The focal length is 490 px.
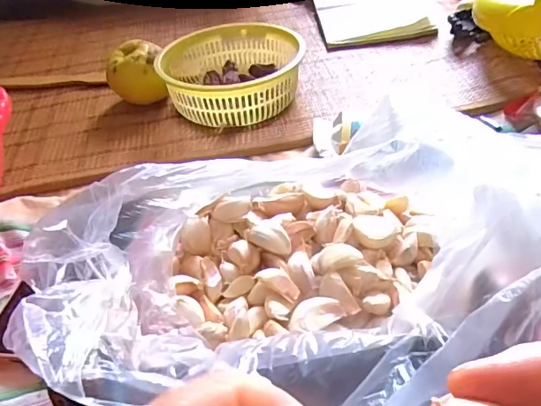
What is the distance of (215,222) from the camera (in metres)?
0.374

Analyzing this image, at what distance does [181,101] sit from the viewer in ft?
1.664

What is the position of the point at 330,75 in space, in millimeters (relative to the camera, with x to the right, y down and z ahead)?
(68, -146, 562)

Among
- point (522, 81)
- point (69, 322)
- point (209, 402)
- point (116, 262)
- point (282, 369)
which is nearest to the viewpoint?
point (209, 402)

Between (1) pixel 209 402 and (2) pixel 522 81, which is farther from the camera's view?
(2) pixel 522 81

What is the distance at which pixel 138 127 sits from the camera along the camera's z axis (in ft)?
1.713

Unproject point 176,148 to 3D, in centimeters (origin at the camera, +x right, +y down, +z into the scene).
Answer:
(-9.2, -5.3, 48.1)

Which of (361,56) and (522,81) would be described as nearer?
(522,81)

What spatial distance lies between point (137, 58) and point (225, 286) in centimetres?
29.1

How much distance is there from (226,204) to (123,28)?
1.598ft

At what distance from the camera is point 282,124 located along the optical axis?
0.497m

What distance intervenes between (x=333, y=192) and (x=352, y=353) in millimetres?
183

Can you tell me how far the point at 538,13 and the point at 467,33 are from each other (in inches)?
4.08

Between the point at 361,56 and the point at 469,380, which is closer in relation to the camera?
the point at 469,380

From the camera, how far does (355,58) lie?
0.589 metres

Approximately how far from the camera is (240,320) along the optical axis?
0.973 feet

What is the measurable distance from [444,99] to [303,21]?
0.880 ft

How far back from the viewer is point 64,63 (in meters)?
0.662

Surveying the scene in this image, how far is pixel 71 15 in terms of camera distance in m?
0.804

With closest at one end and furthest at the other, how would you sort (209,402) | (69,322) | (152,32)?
(209,402) → (69,322) → (152,32)

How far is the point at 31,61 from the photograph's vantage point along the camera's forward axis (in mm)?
678

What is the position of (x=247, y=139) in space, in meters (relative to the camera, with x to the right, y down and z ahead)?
(-0.022, -0.063, 0.484)

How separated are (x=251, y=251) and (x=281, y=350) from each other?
0.126 meters
